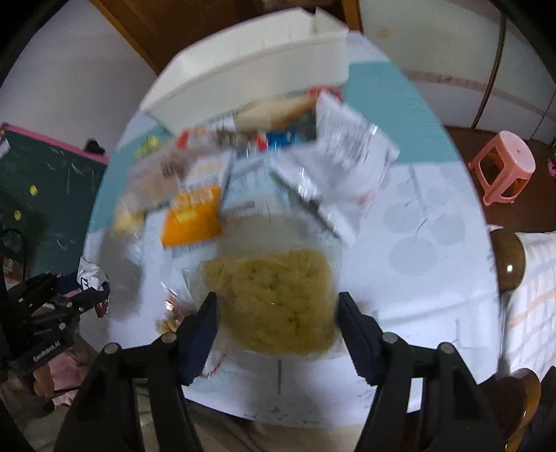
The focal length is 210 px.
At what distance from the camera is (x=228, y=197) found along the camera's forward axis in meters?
0.189

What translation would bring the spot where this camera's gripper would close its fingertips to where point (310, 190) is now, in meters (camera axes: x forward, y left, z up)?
(0.024, -0.023, 0.073)

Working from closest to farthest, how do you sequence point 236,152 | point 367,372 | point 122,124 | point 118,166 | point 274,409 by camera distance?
point 367,372 < point 274,409 < point 236,152 < point 118,166 < point 122,124

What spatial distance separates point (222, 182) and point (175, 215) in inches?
1.99

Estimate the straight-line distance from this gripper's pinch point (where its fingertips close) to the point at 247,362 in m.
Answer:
0.086

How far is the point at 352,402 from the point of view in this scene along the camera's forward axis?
0.127m

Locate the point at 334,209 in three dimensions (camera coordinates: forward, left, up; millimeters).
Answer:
(162, -43, 23)

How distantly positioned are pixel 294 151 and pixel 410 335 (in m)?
0.168

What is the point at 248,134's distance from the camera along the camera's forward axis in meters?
0.211

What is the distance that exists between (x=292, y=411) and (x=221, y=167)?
0.760 ft

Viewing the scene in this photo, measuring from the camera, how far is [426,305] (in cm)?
13.6

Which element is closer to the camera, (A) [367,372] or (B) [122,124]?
(A) [367,372]

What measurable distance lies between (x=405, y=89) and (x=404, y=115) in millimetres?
66

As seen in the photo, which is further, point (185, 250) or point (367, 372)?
point (185, 250)

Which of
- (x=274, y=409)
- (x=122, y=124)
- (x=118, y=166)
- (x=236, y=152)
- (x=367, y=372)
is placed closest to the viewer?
(x=367, y=372)

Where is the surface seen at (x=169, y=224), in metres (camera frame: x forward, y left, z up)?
(0.153, 0.087, 0.012)

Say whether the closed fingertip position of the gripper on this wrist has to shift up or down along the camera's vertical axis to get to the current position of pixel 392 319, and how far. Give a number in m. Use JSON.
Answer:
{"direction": "down", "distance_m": 0.027}

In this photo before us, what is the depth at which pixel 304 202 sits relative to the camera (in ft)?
0.637

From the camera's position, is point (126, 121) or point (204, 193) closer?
point (204, 193)

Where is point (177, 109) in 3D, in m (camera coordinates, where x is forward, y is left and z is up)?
(0.247, 0.150, 0.194)

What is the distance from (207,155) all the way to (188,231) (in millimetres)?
101

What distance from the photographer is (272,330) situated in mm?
105

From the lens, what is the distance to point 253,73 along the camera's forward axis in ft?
0.688

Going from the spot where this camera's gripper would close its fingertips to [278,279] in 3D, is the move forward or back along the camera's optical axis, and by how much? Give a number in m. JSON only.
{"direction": "back", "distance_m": 0.021}

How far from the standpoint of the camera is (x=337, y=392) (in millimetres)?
135

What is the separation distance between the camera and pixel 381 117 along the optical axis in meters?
0.197

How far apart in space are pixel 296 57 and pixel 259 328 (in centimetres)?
28.4
